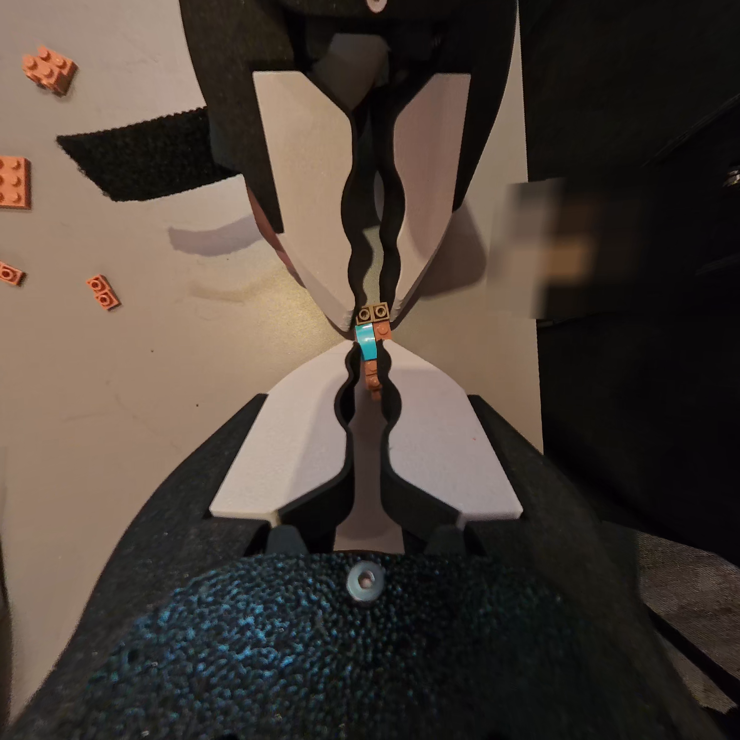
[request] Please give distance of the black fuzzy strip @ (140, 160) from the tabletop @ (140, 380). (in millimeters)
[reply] Around 104 millimeters, point to point.
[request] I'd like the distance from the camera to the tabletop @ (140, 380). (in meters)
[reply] Roughly 0.164 meters from the viewpoint.
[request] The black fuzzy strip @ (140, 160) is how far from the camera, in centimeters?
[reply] It's about 11.2 centimeters away.
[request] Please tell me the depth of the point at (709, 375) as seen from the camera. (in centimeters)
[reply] The point at (709, 375) sits about 15.0 centimeters away.
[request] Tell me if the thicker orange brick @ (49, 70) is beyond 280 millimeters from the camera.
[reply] no
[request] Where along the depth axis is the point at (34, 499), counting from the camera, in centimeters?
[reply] The depth is 16.2 centimeters.
